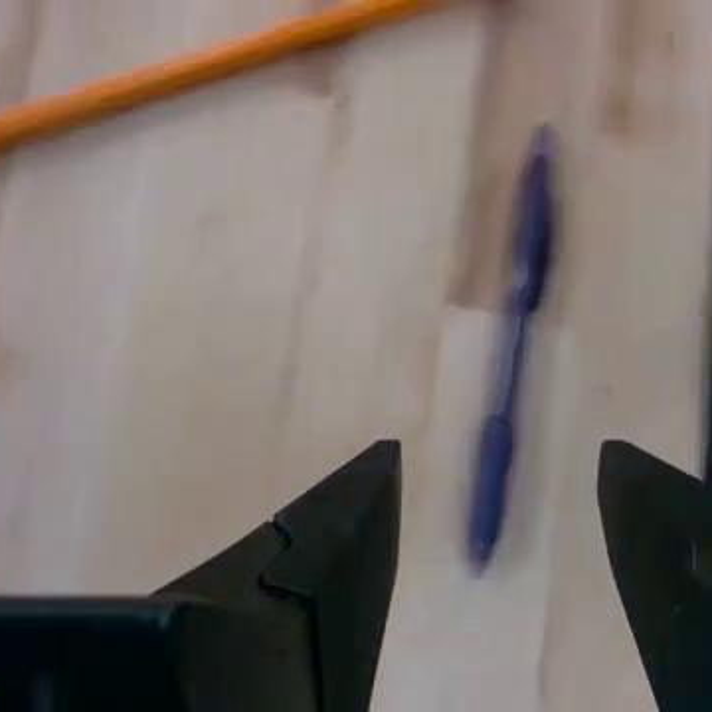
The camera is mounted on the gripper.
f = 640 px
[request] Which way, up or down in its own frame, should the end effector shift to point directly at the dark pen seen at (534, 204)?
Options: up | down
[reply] up
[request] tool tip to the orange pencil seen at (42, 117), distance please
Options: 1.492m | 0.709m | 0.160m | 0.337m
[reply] 0.160m
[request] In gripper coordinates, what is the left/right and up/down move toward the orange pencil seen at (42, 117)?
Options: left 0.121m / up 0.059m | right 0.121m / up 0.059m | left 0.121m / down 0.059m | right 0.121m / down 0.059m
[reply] left 0.121m / up 0.059m
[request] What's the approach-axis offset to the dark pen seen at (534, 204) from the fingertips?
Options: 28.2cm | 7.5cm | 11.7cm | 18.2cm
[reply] 11.7cm
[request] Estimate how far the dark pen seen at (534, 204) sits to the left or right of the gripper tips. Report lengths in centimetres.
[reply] right 1.6cm
